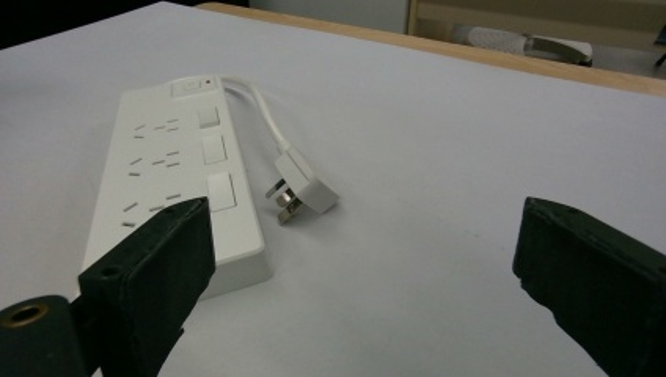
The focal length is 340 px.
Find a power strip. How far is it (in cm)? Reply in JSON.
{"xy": [175, 161], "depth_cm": 21.7}
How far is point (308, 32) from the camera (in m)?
0.45
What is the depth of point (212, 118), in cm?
25.3
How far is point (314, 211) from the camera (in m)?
0.21
